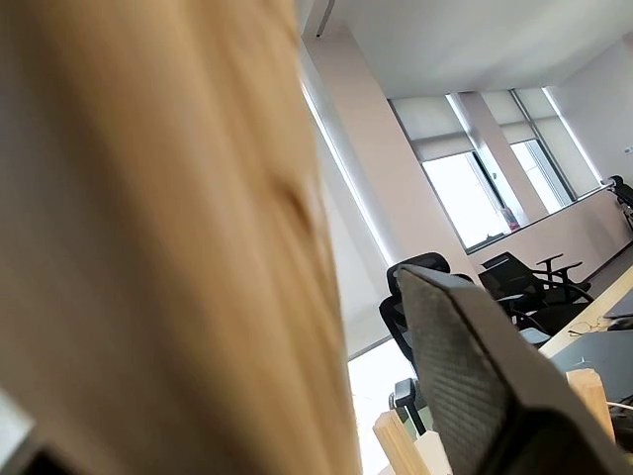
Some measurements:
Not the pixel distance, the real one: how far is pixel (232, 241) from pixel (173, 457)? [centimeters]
4.6

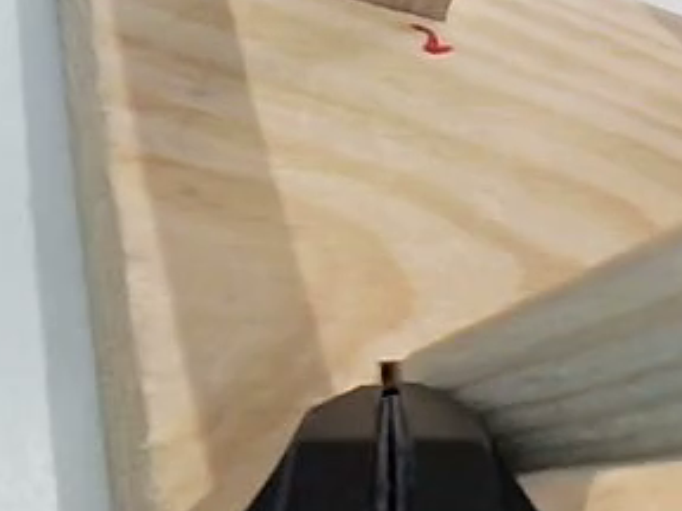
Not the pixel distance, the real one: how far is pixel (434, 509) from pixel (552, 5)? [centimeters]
17.6

